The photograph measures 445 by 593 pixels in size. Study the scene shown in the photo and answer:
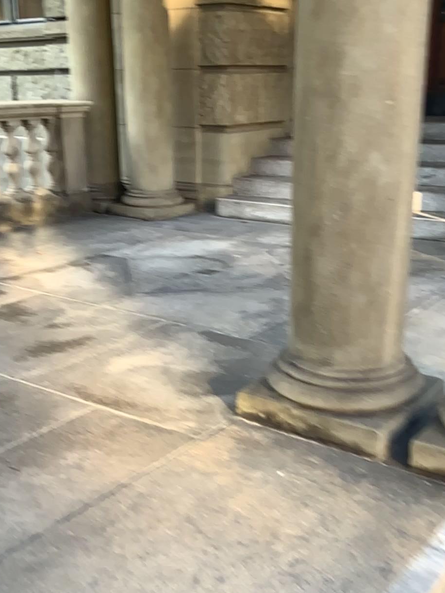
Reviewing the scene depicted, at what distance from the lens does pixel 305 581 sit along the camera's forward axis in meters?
1.90

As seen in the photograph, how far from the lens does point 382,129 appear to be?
8.07ft

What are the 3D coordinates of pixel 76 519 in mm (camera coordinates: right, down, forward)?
(-416, 633, 2157)

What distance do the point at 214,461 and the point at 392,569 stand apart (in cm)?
76

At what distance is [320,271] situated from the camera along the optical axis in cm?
257

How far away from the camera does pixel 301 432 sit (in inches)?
106

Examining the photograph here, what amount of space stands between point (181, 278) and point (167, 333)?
975 mm

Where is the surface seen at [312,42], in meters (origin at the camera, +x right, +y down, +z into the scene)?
(0.28, -0.79, 2.42)

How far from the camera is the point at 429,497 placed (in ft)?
7.59

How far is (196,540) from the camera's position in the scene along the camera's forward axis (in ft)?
6.78

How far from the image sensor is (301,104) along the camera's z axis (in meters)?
2.52

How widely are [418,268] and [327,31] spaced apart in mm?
2746

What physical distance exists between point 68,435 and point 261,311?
1621 mm

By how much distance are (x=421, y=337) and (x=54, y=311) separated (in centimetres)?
191

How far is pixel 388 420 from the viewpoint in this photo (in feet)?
8.54

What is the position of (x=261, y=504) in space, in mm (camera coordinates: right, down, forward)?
(116, 617, 2257)

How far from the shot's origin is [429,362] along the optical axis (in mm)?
3392
